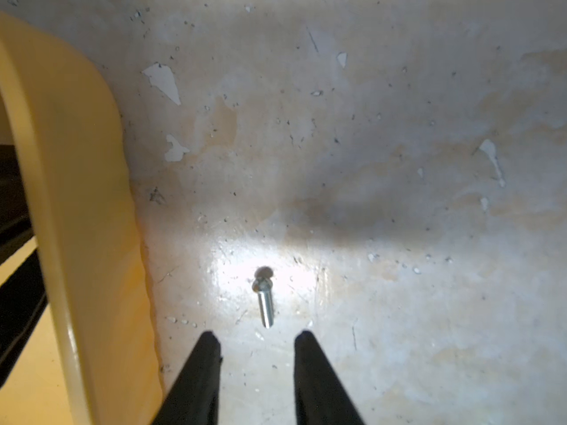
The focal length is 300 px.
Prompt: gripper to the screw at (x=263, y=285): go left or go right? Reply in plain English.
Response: Right, judging by the image.

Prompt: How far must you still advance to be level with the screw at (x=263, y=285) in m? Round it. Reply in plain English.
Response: That'd be 0.04 metres.

